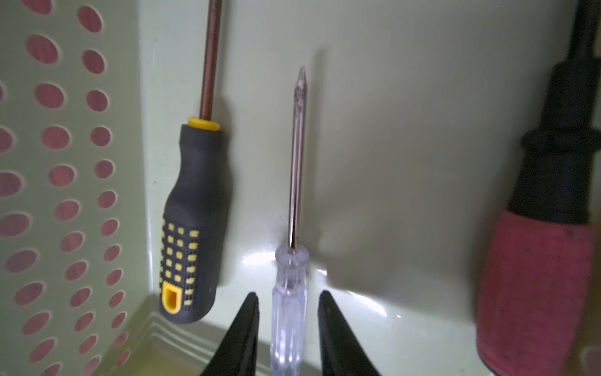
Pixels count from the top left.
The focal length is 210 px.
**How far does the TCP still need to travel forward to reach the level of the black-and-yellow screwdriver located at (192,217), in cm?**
Around 1.5 cm to go.

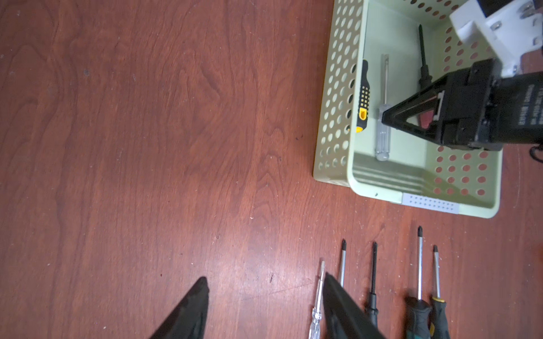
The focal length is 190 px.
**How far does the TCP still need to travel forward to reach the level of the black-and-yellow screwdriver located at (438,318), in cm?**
Around 9.4 cm to go.

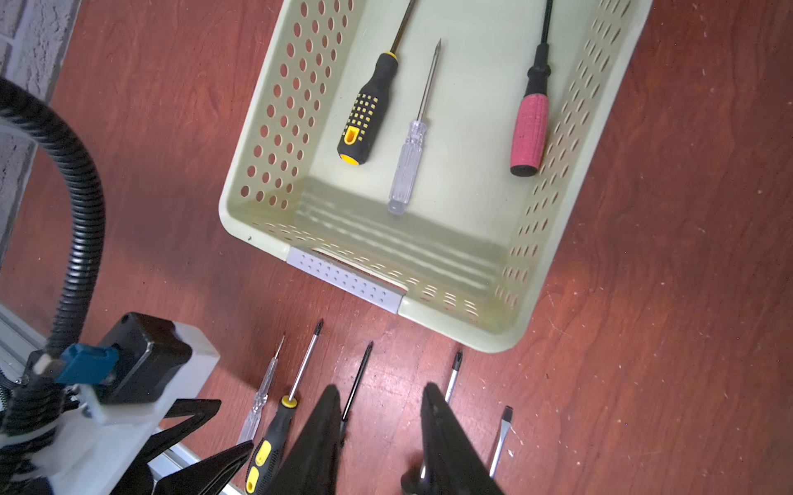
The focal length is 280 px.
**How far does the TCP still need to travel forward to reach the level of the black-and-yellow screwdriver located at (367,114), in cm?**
Around 19.3 cm to go.

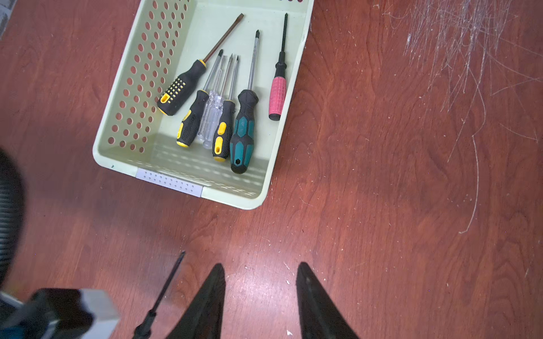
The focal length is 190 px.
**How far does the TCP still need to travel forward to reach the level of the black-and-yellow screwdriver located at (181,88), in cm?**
Around 24.0 cm to go.

